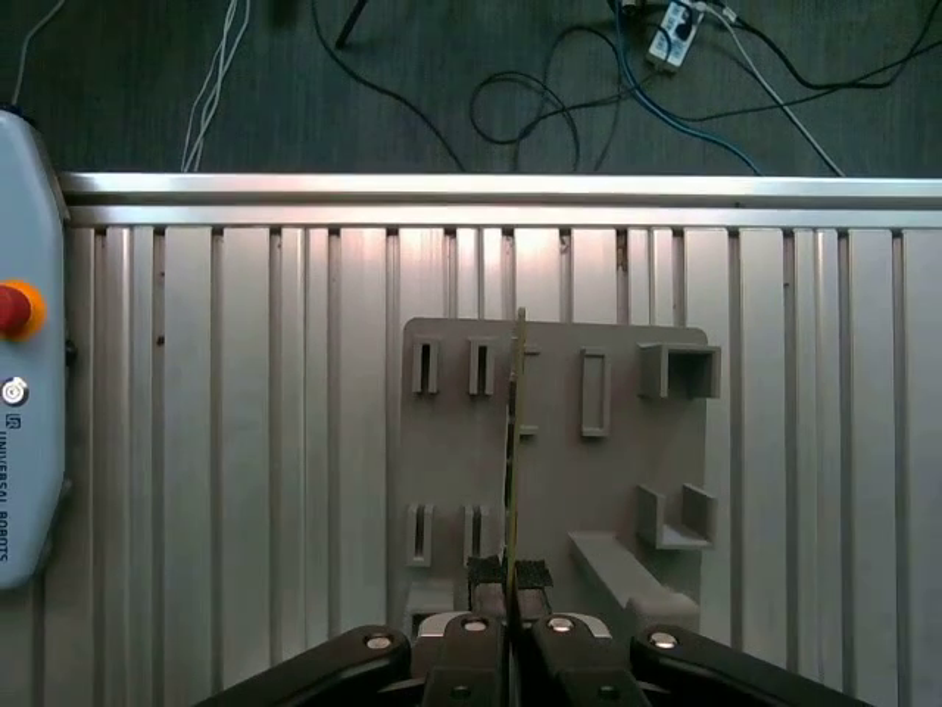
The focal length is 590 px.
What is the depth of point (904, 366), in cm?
40.9
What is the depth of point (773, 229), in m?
0.407
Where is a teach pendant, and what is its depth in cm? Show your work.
Position in the image: (22, 414)
Endpoints: (33, 128), (33, 575)
Apparent size = 575 - 128 = 447 px
True size ≈ 28.0 cm
Depth = focal length * true size / apparent size = 590 * 28.0 / 447 = 37.0 cm
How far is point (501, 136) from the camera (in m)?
1.256
